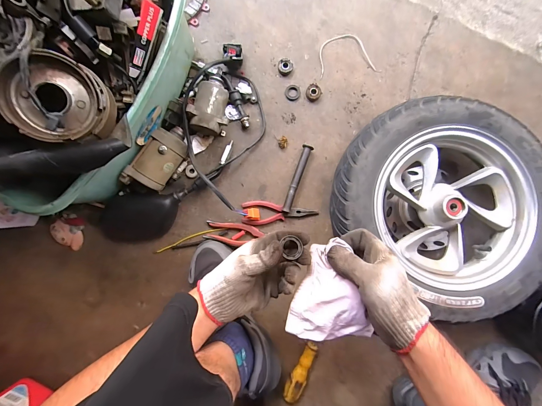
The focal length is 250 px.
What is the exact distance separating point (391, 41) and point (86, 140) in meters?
0.611

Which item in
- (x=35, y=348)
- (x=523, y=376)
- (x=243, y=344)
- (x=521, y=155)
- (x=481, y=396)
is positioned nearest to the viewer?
(x=481, y=396)

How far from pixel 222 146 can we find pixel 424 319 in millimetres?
446

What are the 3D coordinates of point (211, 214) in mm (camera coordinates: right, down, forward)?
(-124, 24, 528)

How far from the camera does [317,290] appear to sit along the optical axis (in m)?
0.315

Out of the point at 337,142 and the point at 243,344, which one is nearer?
the point at 243,344

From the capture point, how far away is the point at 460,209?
0.428 metres

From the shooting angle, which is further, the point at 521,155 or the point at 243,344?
the point at 521,155

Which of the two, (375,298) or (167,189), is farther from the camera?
(167,189)

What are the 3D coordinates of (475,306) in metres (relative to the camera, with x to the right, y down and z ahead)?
(0.333, 0.169, 0.411)

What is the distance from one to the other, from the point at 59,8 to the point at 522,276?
76.6 centimetres

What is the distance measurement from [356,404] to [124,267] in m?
0.546

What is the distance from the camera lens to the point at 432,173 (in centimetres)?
44.9

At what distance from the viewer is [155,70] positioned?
375mm

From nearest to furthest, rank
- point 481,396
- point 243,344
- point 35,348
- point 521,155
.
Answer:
1. point 481,396
2. point 243,344
3. point 521,155
4. point 35,348

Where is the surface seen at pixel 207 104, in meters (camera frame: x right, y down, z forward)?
(-0.120, -0.185, 0.474)

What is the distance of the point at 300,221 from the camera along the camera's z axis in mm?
528

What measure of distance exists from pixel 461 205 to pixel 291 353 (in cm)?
42.8

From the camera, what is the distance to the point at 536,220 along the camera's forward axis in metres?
0.422

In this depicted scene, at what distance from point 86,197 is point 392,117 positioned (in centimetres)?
53.9

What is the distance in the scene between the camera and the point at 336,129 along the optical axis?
1.756 ft

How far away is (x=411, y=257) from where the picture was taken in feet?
1.429

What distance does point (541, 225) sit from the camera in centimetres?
42.0
